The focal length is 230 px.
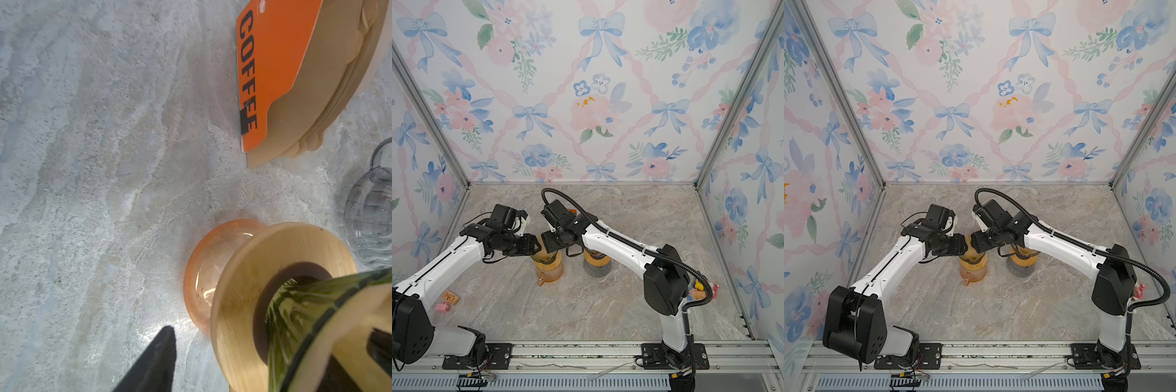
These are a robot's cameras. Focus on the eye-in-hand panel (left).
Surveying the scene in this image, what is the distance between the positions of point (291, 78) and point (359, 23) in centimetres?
6.1

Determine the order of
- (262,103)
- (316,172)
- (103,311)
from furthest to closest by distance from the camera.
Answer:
(316,172) → (103,311) → (262,103)

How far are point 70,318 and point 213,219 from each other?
13.2 centimetres

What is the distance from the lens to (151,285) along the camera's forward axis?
0.690 feet

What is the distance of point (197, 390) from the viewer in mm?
218

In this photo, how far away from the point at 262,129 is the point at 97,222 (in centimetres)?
14.8

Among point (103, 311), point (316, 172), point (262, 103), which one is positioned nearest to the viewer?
point (262, 103)

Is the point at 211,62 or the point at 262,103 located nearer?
the point at 262,103

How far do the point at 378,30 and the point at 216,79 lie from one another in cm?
12.9

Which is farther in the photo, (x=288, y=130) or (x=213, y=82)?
(x=213, y=82)

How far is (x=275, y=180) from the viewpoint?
23.1cm

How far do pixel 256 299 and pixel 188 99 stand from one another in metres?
0.165

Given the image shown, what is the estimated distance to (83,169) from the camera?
0.200m

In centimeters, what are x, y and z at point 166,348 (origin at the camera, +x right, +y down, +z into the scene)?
(-0.9, 4.9, 8.3)

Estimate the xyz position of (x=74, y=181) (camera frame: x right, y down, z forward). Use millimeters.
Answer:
(-89, -10, 199)

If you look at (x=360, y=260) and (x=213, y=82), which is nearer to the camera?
(x=213, y=82)

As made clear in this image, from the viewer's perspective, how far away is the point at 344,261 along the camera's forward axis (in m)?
0.131

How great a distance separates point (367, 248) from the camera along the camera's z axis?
217mm

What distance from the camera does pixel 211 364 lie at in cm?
22.1

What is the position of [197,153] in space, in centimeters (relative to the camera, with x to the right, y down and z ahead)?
(0.3, -3.5, 21.6)

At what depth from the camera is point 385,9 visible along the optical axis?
0.455 feet

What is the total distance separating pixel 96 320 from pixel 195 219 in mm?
108

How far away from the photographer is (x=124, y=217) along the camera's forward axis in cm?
20.6
